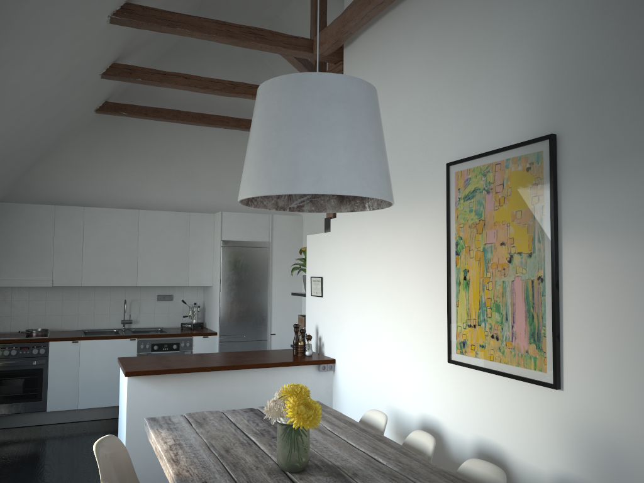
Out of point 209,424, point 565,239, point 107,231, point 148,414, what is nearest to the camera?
point 565,239

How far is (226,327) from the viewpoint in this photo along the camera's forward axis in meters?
6.66

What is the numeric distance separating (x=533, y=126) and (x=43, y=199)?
5.82 m

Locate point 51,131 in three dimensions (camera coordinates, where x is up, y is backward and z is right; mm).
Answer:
(1099, -5588, -2706)

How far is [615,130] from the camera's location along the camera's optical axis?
2.34 meters

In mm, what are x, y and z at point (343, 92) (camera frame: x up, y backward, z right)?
(606, -2265, 88)

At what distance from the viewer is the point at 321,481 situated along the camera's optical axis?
231 centimetres

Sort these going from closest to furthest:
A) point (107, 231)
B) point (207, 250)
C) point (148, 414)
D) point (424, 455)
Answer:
1. point (424, 455)
2. point (148, 414)
3. point (107, 231)
4. point (207, 250)

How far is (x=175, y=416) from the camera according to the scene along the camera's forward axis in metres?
3.31

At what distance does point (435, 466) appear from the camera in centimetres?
251

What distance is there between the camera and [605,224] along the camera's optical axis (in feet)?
7.75

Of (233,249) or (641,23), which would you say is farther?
(233,249)

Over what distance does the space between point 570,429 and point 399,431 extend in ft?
4.82

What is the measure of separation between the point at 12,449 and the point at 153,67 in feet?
15.4

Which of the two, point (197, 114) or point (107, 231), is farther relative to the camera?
point (197, 114)

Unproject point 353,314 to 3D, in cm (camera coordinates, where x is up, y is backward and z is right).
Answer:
(-58, -444, 25)

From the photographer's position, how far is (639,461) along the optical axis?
2192 millimetres

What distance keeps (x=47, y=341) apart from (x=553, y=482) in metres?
5.18

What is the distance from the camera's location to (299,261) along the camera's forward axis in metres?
7.11

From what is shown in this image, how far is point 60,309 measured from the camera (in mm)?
6634

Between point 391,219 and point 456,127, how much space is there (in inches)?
34.6

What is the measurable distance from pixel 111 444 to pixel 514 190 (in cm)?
242

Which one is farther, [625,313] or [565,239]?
[565,239]
